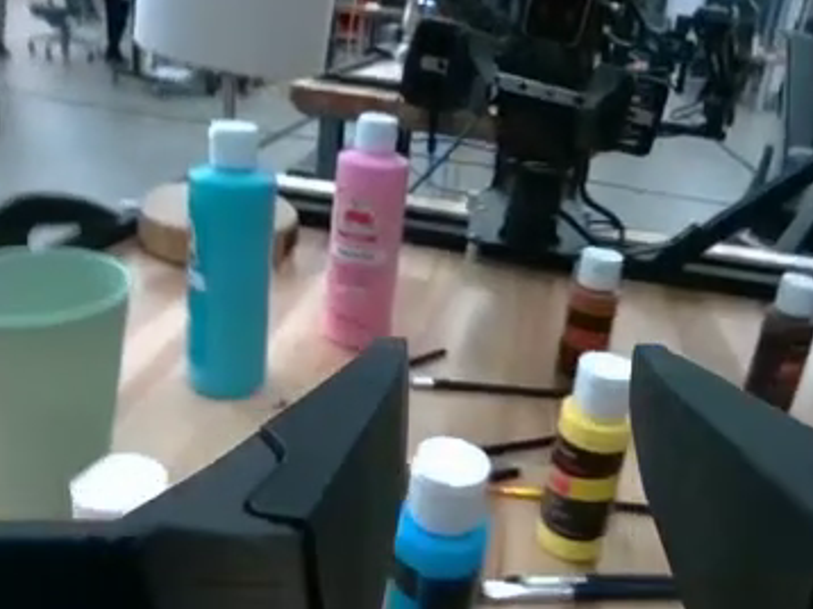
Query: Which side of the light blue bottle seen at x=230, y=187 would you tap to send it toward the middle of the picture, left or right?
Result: Left
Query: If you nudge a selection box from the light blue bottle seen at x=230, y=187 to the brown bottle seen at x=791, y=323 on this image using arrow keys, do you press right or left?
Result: Right
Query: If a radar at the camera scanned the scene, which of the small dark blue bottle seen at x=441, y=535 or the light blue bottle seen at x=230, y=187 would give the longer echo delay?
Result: The light blue bottle
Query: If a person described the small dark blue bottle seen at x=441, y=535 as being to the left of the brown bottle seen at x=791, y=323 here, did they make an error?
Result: No
